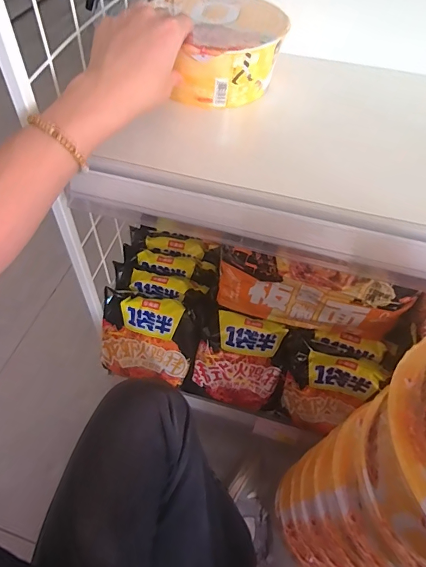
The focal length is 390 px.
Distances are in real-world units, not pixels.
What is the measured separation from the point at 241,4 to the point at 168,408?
48.3cm

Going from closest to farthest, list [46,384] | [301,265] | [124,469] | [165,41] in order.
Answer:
[165,41], [124,469], [301,265], [46,384]

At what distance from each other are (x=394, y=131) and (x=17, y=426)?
820mm

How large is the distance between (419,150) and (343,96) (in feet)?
0.44

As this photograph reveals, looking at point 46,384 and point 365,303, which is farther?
point 46,384

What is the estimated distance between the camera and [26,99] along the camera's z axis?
31.5 centimetres

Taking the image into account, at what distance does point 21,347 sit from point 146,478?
1.666ft

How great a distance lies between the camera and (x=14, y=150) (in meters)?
0.29

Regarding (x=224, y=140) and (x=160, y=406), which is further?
(x=224, y=140)

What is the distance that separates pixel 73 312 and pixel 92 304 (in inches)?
13.54

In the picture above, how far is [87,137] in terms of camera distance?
31.6cm

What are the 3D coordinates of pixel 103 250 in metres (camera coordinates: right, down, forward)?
(-0.153, -0.046, 0.540)

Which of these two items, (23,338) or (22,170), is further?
(23,338)

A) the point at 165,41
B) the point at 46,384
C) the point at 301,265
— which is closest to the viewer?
the point at 165,41

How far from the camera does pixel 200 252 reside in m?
0.64

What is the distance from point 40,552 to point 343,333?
47.5cm

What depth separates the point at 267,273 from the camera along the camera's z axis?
48.7 centimetres

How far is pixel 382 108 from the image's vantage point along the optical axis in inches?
20.96

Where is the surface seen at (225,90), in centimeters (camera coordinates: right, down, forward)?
(1.3, -20.6, 42.4)

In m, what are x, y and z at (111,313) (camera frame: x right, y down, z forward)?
(-0.154, 0.045, 0.585)

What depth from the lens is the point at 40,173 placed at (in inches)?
11.67

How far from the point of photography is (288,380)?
0.56 metres

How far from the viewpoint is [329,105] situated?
1.750 ft
